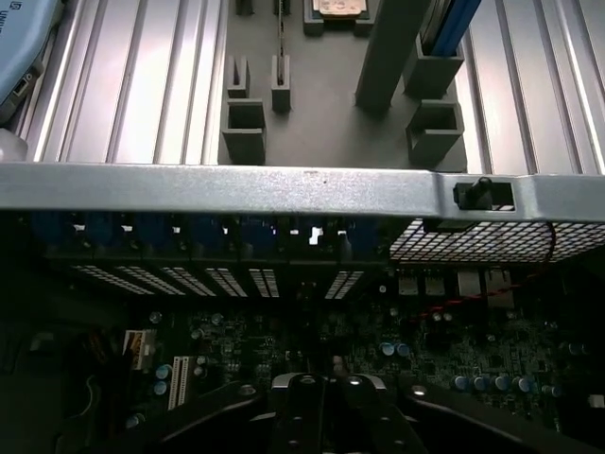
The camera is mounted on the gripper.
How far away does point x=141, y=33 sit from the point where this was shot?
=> 356 mm
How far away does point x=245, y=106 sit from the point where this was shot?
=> 282 mm
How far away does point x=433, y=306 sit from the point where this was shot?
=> 252 mm
